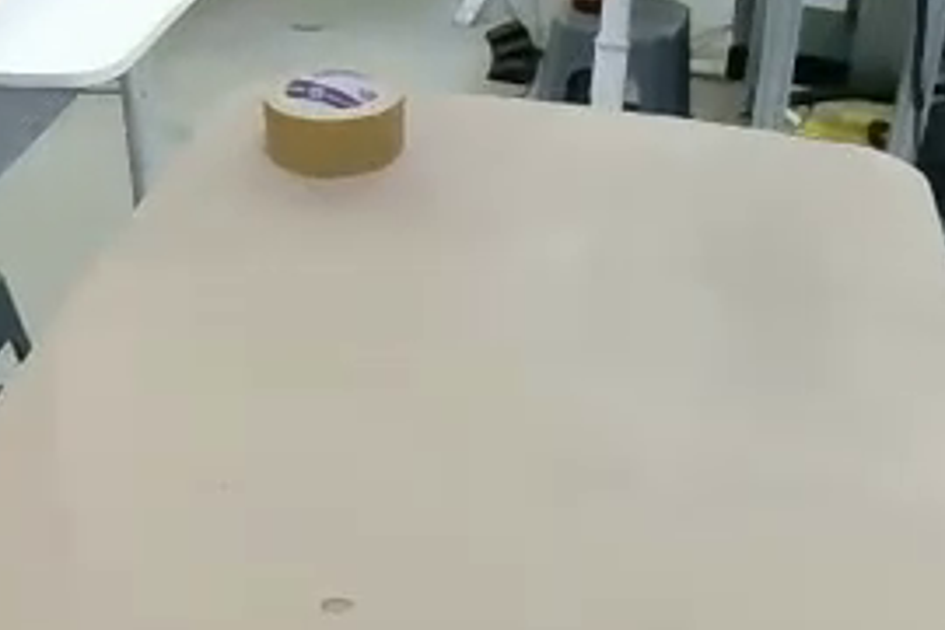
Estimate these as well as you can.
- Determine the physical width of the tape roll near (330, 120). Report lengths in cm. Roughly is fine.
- Somewhere near 10 centimeters.
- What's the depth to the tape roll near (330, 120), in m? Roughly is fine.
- Approximately 0.91 meters.
